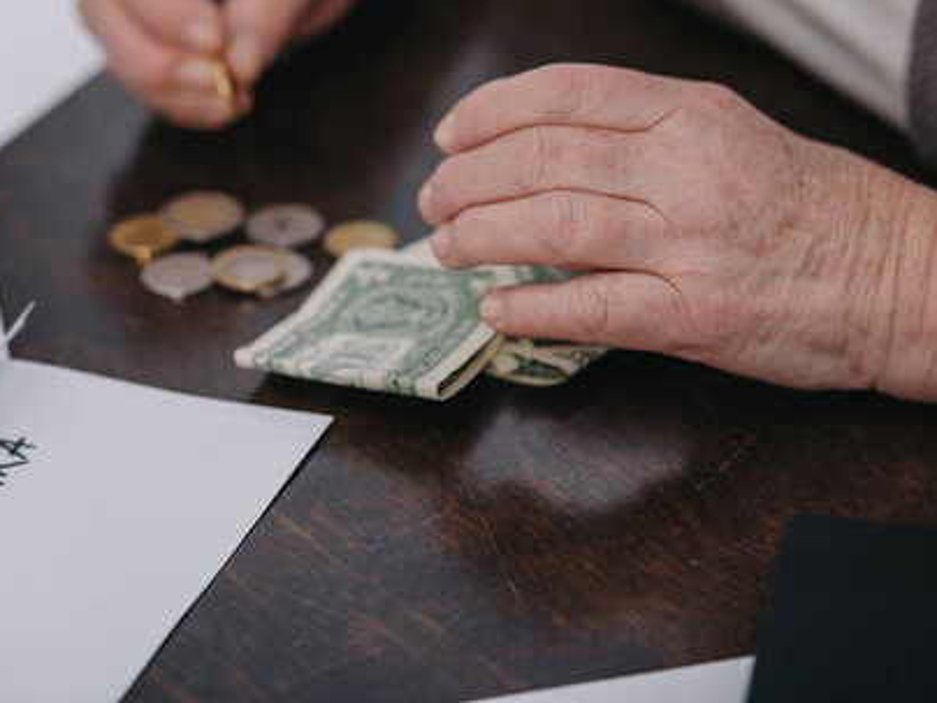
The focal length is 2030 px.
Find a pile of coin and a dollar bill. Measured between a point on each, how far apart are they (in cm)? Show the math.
Pile of coin: at (240, 261), depth ~ 60.1 cm
Dollar bill: at (411, 328), depth ~ 55.9 cm
Offset across the image ~ 5.2 cm
Depth offset = 60.1 - 55.9 = 4.2 cm
Total distance = sqrt(offset across the image**2 + depth offset**2) = sqrt(5.2**2 + 4.2**2) = 6.7 cm
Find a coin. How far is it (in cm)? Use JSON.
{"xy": [202, 214], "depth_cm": 62.5}
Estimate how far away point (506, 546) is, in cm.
49.4
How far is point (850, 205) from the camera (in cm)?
53.9
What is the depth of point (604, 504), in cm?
50.4
